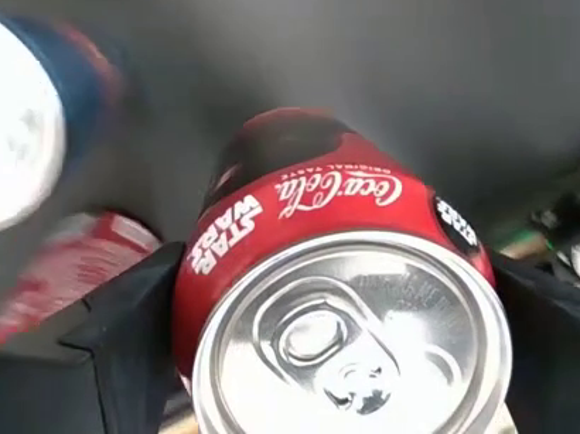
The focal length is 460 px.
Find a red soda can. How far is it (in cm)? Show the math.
Position in the image: (323, 231)
Edge pixels: (178, 271), (491, 271)
Apparent size = 491 - 178 = 313 px
Actual size ≈ 5.5 cm
Depth = focal length · actual size / apparent size = 460 · 5.5 / 313 = 8.1 cm
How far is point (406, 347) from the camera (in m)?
0.08
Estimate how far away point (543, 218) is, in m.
0.28
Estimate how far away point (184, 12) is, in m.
0.23
